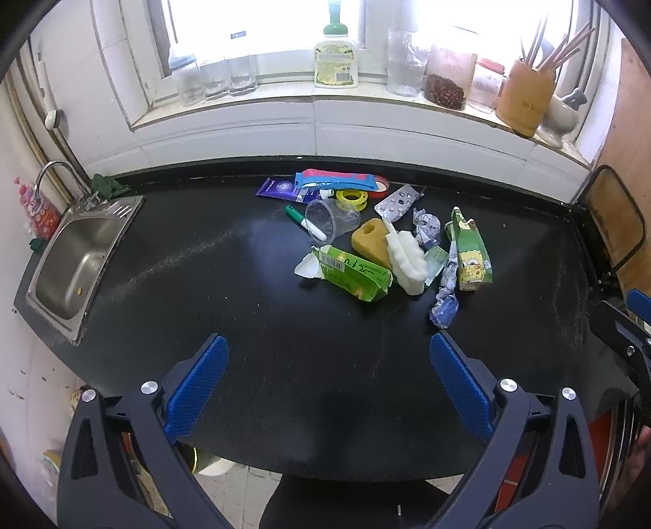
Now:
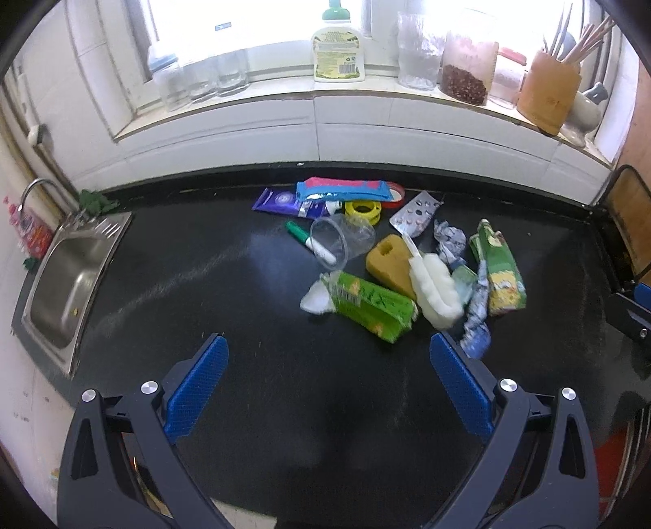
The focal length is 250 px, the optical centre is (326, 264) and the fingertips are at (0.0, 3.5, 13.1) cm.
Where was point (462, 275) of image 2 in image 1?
[436, 254]
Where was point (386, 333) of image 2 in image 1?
[366, 295]
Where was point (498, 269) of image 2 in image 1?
[467, 249]
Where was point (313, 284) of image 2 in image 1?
[306, 256]
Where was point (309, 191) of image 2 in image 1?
[305, 180]
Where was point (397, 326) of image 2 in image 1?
[374, 288]
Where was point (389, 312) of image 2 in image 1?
[369, 277]
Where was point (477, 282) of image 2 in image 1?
[448, 259]
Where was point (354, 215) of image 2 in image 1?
[343, 202]
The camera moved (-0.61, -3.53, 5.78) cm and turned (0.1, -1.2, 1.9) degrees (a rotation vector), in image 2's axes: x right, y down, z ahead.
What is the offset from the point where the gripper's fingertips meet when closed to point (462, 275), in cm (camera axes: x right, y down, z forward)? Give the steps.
Match in image 1: (436, 254)
Lens distortion: too large to triangulate
Estimated depth ≈ 29.7 cm
Right of the camera ≈ 18.1 cm
Down from the camera ≈ 1.5 cm
From the fingertips = (right, down, depth) - fingertips = (18.1, 1.5, 29.7) - (0.0, 3.5, 13.1) = (18.1, -2.0, 16.6) cm
Would closing now pinch that exact spot? no
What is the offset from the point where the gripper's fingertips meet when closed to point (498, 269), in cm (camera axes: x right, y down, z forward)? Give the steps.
Match in image 1: (467, 249)
Lens distortion: too large to triangulate
Estimated depth ≈ 26.4 cm
Right of the camera ≈ 21.9 cm
Down from the camera ≈ 0.7 cm
From the fingertips = (right, down, depth) - fingertips = (21.9, 0.7, 26.4) - (0.0, 3.5, 13.1) = (21.9, -2.8, 13.3) cm
Would closing now pinch that exact spot? no
